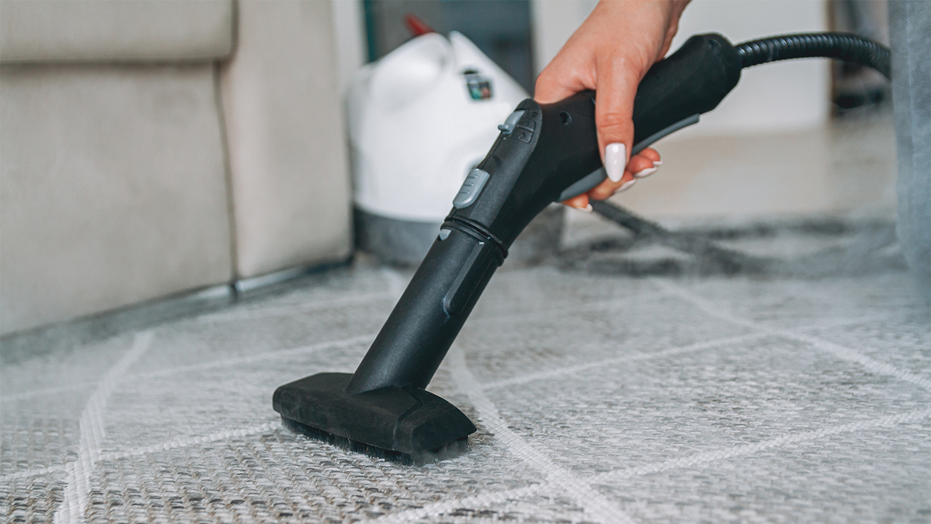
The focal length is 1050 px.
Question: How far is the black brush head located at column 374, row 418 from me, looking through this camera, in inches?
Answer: 25.4 inches.

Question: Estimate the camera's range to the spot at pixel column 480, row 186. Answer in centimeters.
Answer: 70.1 centimeters.

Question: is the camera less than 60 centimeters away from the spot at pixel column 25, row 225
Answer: No.

